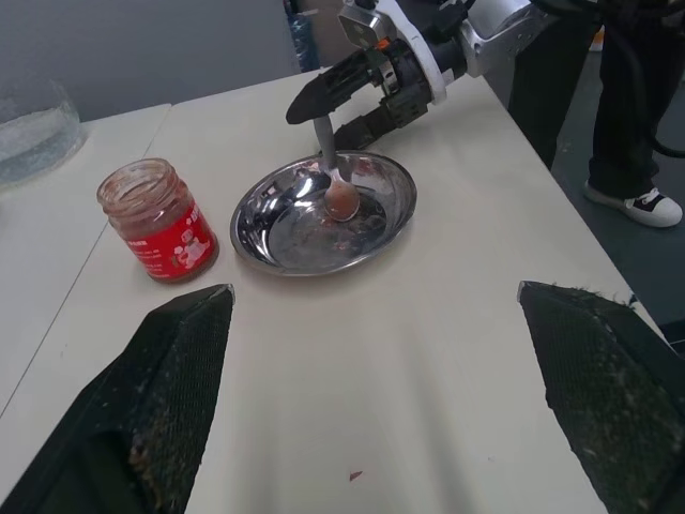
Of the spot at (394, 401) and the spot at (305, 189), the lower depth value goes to the spot at (394, 401).
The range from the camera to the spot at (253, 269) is 31.8 centimetres.
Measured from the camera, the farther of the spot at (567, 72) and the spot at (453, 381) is the spot at (567, 72).
